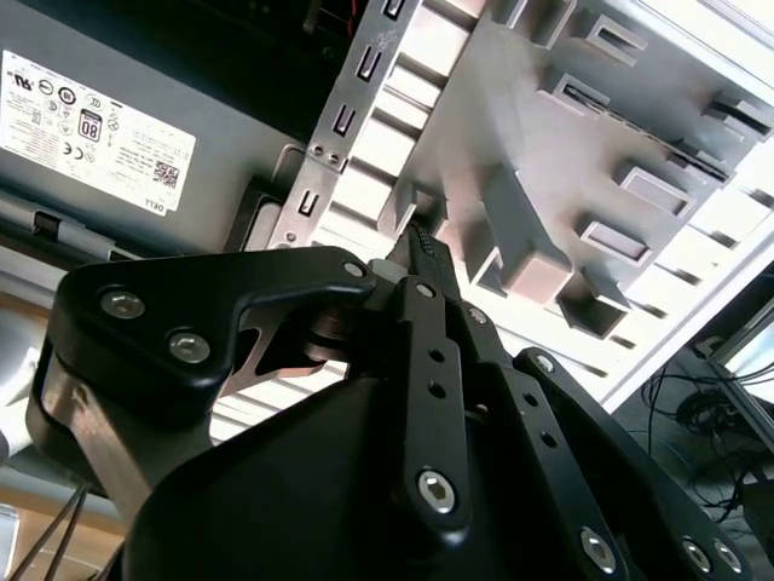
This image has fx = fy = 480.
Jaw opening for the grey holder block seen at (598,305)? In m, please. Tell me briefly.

The estimated width of the grey holder block seen at (598,305) is 0.044 meters.

